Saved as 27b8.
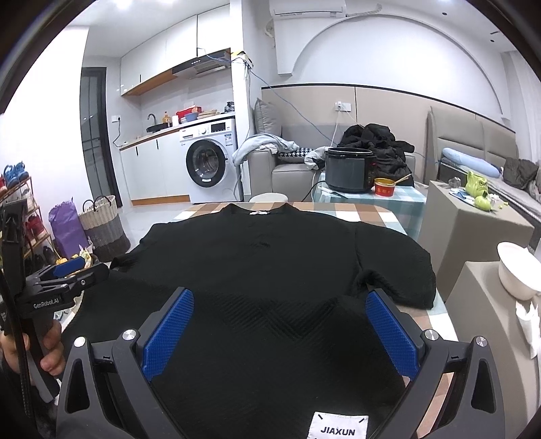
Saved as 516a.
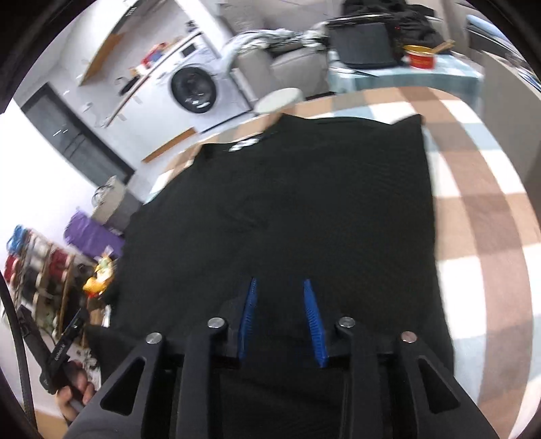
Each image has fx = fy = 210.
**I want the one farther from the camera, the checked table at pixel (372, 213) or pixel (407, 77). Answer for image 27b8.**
Pixel (407, 77)

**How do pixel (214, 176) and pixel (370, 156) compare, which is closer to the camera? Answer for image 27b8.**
Pixel (370, 156)

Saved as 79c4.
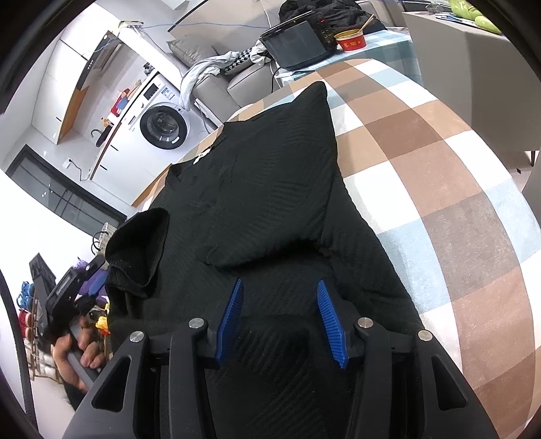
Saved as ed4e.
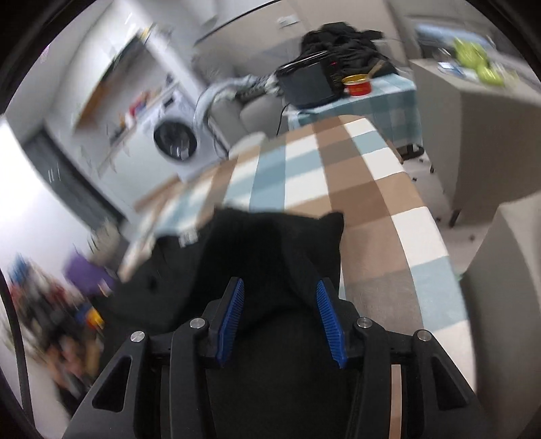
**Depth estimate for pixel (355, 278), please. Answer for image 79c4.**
0.13 m

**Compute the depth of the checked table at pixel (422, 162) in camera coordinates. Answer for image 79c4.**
0.15 m

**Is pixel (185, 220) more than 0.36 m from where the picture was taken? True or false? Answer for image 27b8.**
True

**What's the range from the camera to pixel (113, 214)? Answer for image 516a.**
1.27 m

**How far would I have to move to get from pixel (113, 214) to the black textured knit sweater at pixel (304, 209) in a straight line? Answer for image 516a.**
1.72 m

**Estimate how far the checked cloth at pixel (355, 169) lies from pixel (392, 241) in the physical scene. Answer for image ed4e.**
0.13 m

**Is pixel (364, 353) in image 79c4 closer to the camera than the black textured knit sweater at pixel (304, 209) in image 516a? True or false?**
True

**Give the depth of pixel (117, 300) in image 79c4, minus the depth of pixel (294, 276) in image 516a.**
0.12 m

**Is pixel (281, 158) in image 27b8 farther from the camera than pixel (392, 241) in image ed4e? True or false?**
True

